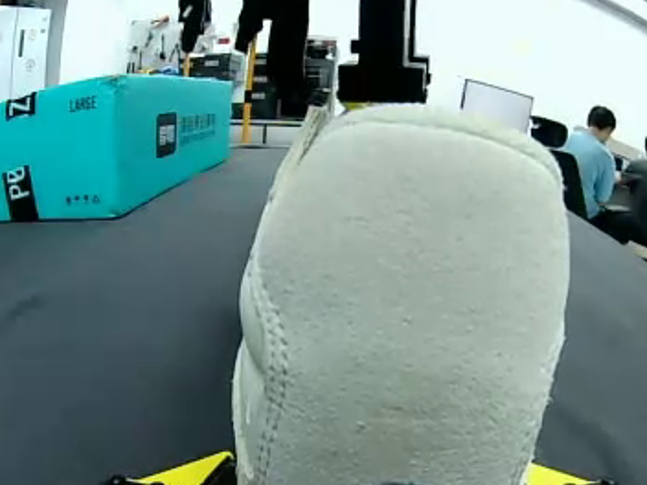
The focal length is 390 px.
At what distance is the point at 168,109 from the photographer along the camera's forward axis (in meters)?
0.462

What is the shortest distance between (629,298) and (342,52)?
9.882 feet

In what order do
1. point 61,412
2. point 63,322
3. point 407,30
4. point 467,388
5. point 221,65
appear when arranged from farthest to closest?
point 221,65 → point 63,322 → point 61,412 → point 407,30 → point 467,388

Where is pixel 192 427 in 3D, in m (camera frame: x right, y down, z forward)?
(-0.055, 0.072, 0.138)

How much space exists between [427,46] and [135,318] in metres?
3.233

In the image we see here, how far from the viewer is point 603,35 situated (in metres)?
2.523

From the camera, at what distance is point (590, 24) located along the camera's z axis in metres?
2.513

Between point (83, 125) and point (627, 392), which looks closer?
point (627, 392)

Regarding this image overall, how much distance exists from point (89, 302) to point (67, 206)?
226mm

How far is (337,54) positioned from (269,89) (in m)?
0.549

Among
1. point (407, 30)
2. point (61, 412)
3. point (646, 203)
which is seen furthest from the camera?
point (646, 203)

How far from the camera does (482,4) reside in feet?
8.671

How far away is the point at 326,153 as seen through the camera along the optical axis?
0.066m

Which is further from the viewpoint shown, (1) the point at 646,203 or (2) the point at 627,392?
(1) the point at 646,203

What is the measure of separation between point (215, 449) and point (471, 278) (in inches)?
4.73

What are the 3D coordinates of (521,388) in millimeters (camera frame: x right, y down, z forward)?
(34, 24, 56)

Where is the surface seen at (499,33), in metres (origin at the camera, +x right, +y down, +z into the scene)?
(1.382, -1.841, 2.708)

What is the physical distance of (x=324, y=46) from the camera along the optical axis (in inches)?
101.46

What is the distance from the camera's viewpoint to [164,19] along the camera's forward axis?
9.528ft

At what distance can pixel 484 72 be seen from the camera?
282.9 centimetres

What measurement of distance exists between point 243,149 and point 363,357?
89.4cm

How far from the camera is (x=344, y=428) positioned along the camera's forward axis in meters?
0.059

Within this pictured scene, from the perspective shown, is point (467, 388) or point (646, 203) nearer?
point (467, 388)
